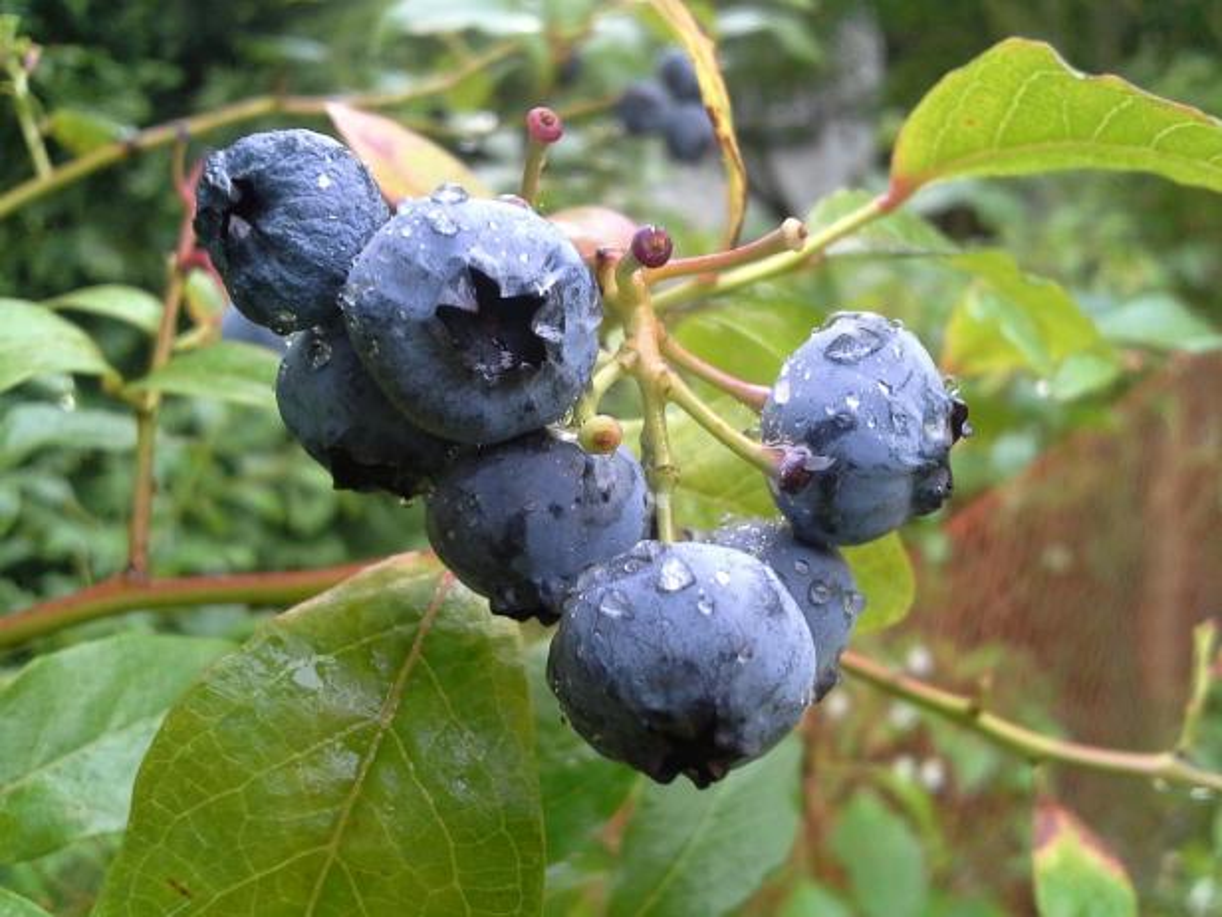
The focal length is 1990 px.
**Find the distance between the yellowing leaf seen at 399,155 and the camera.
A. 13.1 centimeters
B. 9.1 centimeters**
A

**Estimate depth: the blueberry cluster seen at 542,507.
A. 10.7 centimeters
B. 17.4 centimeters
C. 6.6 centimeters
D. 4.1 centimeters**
A

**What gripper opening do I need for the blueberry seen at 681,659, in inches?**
0.5 inches

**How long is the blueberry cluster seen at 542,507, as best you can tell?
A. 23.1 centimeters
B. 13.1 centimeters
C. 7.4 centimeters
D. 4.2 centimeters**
D

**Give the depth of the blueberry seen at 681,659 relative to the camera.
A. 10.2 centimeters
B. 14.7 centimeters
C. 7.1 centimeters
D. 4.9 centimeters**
A

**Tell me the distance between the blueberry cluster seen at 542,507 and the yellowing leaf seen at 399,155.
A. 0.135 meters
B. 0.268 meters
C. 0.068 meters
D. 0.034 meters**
D

